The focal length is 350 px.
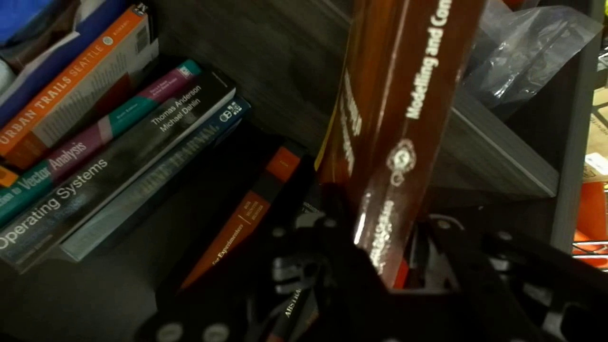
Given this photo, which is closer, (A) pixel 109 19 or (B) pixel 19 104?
(B) pixel 19 104

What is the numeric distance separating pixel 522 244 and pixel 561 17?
0.360m

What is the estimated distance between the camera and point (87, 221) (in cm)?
31.0

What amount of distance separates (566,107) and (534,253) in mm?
298

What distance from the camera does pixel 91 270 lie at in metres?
0.443

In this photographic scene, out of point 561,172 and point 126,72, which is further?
point 126,72

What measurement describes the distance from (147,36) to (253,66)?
0.109m

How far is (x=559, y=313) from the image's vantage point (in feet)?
0.337

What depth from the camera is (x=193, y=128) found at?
0.355 meters

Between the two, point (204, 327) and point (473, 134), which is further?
point (473, 134)

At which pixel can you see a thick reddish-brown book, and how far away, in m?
[408, 142], 0.118 m

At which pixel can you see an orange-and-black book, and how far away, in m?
(242, 215), 0.375 m

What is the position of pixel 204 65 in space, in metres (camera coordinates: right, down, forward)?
(-0.107, -0.114, 0.377)

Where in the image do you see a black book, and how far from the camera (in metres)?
(109, 166), 0.309 metres

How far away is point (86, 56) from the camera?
0.290m

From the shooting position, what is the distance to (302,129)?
401mm

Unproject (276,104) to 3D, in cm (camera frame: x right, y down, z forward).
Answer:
(-3.0, -7.2, 37.9)

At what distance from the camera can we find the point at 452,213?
0.401m

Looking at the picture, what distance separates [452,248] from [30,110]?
0.312 metres

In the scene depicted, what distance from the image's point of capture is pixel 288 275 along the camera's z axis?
0.117 metres
